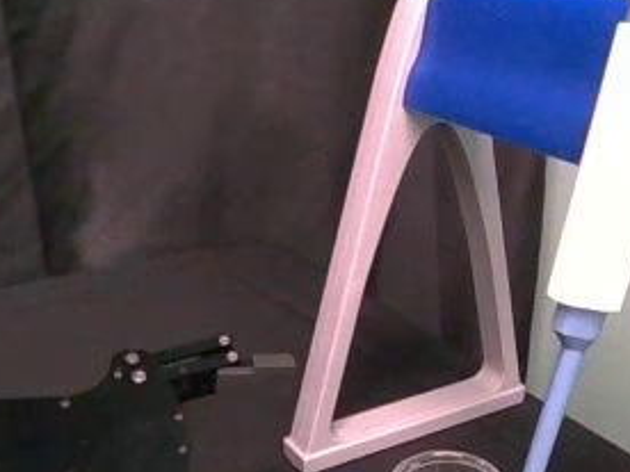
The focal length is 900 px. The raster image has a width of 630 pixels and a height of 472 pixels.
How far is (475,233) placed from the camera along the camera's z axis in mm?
532

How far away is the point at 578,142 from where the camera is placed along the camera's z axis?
36.9 cm

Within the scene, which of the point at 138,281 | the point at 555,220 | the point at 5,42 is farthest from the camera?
the point at 555,220

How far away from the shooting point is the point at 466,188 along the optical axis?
517 mm

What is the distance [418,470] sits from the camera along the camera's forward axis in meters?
0.146

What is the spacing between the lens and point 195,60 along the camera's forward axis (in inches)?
29.81

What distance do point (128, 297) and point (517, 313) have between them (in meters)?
0.432

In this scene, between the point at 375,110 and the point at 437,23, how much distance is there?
0.055 m

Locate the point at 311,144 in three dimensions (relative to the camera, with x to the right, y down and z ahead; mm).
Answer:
(-2, -82, 817)

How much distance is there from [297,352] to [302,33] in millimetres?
290

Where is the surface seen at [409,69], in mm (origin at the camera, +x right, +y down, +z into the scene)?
(49, -84, 460)

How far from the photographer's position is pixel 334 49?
0.792m

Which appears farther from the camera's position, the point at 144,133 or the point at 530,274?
the point at 530,274

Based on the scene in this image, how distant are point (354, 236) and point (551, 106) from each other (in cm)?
13.9

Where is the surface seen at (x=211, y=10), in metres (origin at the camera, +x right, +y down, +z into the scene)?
(-0.084, -0.184, 0.747)

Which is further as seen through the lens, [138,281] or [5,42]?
[138,281]

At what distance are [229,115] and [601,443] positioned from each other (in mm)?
418

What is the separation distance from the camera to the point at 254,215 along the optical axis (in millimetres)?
828

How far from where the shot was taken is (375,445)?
20.98 inches

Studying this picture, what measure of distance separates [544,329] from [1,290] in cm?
55.2

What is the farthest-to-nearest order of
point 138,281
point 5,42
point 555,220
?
1. point 555,220
2. point 138,281
3. point 5,42

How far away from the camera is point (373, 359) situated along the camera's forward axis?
2.107ft
